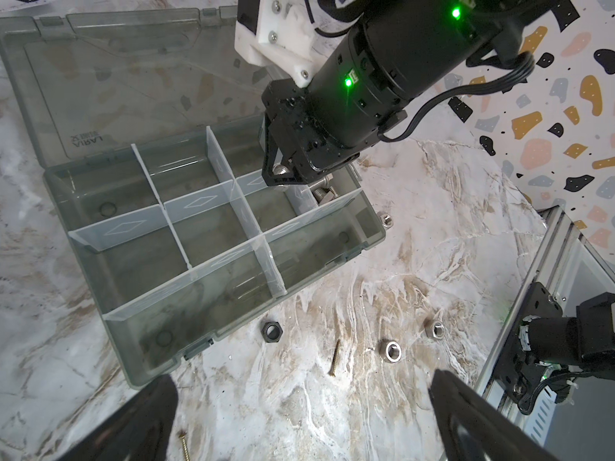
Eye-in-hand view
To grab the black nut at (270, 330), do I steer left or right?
left
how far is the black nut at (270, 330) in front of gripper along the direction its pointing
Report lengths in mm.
163
